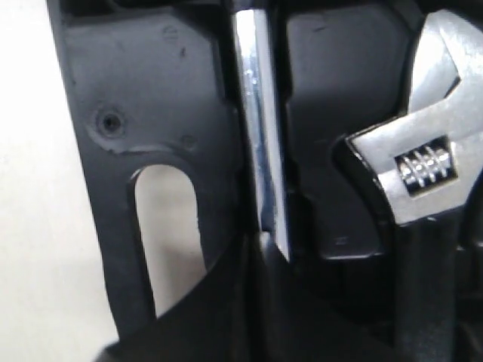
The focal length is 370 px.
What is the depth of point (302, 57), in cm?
11.1
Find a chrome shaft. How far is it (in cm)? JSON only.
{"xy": [256, 136], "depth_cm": 11.5}
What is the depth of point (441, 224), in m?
0.115
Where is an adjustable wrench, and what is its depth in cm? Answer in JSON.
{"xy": [423, 151], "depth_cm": 11.0}
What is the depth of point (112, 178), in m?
0.120
